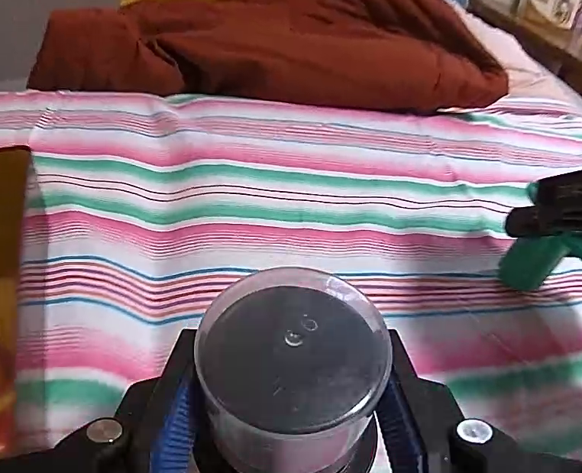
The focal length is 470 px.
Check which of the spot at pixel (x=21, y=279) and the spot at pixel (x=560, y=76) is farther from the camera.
spot at pixel (x=560, y=76)
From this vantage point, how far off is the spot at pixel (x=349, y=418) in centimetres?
9.0
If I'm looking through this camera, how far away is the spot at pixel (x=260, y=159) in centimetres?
34.5
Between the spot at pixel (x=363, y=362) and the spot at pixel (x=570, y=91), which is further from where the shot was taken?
spot at pixel (x=570, y=91)
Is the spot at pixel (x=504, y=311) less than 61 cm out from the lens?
Yes
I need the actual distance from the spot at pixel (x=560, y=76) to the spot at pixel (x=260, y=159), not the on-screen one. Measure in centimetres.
90.1
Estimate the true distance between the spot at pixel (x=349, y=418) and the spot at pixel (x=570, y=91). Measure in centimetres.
82.1
